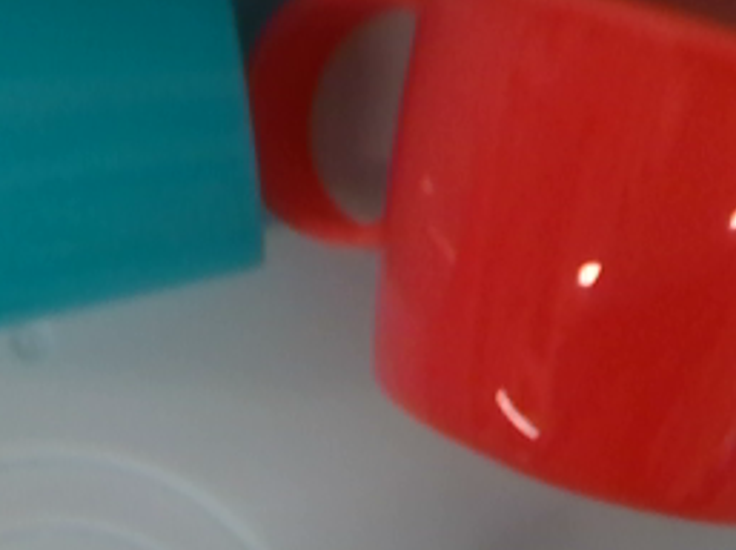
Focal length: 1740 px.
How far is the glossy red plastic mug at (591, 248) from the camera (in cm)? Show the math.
Real span ≈ 4.3 cm
Endpoints: (522, 467), (667, 11)
Span in the image = sqrt((667 - 522)^2 + (467 - 11)^2) = 478 px
Depth = focal length * real span / span in the image = 1740 * 4.3 / 478 = 15.7 cm
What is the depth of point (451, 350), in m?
0.159
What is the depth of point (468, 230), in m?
0.156
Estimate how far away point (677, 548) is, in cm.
20.0
